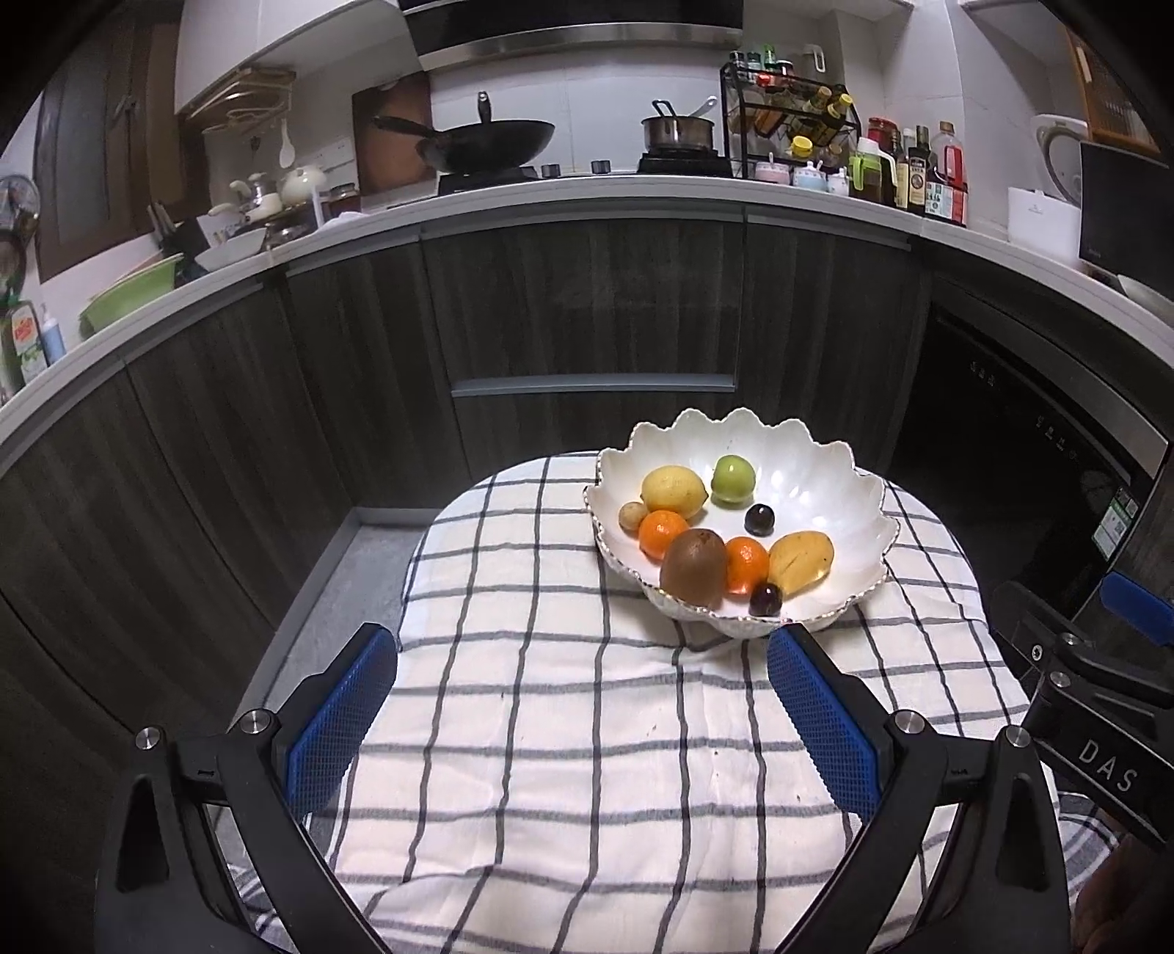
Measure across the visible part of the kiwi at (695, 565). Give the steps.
True span ≈ 4.8 cm
Opposite edges: (664, 558), (725, 573)
Span in the image = √((725 - 664)² + (573 - 558)²) = 63 px
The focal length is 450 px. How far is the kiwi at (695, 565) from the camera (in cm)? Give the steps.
Distance = focal length × true span / span in the image = 450 × 4.8 / 63 = 34.3 cm
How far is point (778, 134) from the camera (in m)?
0.842
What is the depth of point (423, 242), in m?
0.715
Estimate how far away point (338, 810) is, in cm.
22.8
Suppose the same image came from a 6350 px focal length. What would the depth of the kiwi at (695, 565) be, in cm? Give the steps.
Distance = focal length × true span / span in the image = 6350 × 4.8 / 63 = 483.8 cm
